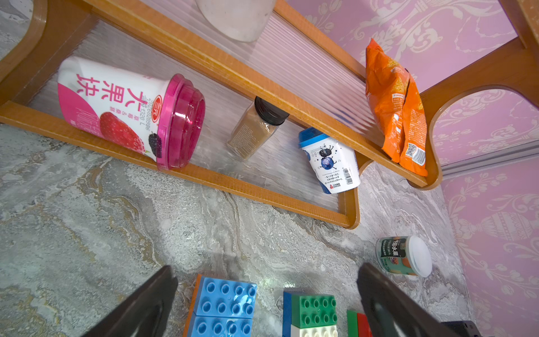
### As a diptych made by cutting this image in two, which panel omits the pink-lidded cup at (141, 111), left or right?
right

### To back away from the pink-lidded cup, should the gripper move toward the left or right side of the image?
right

